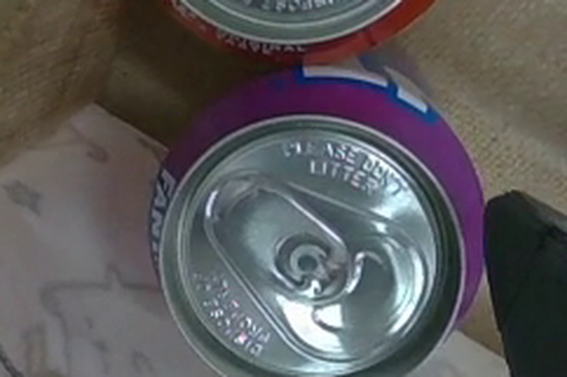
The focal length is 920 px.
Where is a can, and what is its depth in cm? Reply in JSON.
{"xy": [319, 202], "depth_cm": 15.9}
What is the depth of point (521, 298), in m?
0.131
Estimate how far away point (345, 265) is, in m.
0.160
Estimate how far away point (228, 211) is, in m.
0.161
